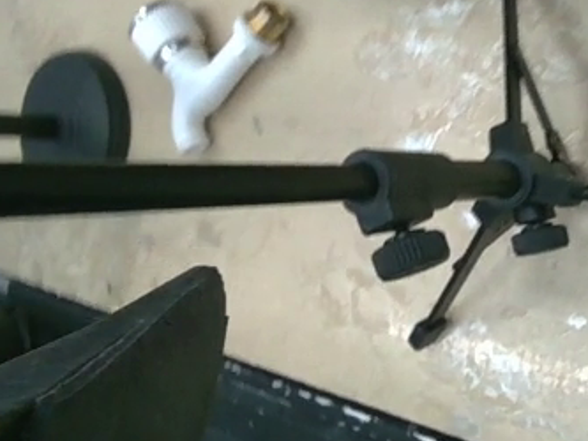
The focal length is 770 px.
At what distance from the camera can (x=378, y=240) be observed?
1.314ft

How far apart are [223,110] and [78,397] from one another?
0.393 m

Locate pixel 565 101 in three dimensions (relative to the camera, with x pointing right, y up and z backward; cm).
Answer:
(12.2, 5.3, -32.9)

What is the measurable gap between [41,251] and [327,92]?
0.291 metres

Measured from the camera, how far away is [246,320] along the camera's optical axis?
469 mm

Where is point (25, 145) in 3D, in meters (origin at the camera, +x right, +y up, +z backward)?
(-0.185, 0.054, -0.575)

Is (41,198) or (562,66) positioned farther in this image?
(562,66)

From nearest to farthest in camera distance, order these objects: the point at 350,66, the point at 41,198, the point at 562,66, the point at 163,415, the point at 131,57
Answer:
the point at 163,415 → the point at 41,198 → the point at 562,66 → the point at 350,66 → the point at 131,57

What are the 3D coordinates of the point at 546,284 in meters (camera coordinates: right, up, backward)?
(0.116, -0.030, -0.340)

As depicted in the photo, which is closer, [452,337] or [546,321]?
[546,321]

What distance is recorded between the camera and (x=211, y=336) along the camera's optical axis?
5.62 inches

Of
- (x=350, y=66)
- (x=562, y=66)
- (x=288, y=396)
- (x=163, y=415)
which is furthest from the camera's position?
(x=288, y=396)

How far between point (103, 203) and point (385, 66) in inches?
10.54

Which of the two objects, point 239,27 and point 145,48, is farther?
point 145,48

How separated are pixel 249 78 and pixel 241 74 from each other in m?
0.012

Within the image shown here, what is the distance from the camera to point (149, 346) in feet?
0.367

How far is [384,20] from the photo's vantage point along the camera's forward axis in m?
0.393

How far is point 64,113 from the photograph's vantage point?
55.2cm

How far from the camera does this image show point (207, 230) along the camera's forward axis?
19.20 inches

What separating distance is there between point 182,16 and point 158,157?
10.5cm

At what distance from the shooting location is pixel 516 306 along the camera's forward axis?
35.1 centimetres

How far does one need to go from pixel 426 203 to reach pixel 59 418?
14.8 cm

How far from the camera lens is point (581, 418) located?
1.091 feet
